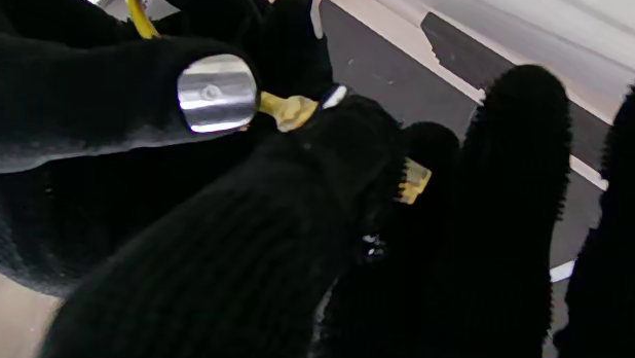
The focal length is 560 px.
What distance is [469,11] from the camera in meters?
0.493

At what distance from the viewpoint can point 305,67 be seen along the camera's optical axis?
157mm

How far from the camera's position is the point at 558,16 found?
0.340 meters

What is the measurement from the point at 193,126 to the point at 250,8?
0.079 metres

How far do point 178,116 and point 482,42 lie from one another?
558mm

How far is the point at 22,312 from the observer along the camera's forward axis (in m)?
0.963

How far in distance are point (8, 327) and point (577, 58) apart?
938 millimetres

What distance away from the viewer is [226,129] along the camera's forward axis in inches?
4.60

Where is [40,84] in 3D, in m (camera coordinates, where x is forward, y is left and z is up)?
(0.110, 0.048, 0.017)

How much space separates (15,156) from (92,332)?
0.223ft

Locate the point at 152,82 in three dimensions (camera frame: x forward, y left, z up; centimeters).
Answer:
(10.9, 2.9, 1.8)

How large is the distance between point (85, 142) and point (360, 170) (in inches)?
2.22

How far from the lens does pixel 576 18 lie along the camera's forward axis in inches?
12.41

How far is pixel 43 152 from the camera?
0.379 ft

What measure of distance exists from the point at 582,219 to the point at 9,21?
531 millimetres

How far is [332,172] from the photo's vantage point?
0.273 feet

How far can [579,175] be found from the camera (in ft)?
1.834

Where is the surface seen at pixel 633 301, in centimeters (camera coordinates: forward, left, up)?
(8.5, -5.2, -2.0)
